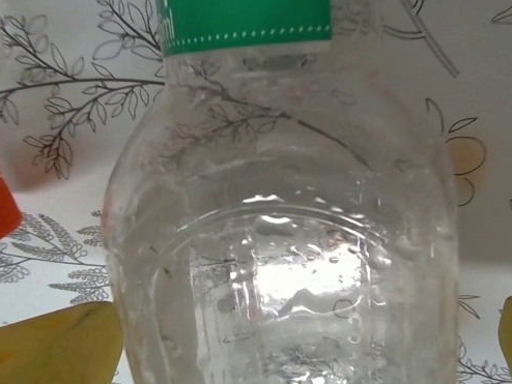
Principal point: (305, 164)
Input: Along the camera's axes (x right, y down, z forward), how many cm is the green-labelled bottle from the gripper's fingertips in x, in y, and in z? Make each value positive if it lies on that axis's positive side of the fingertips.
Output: (-1.0, -2.0, 0.8)
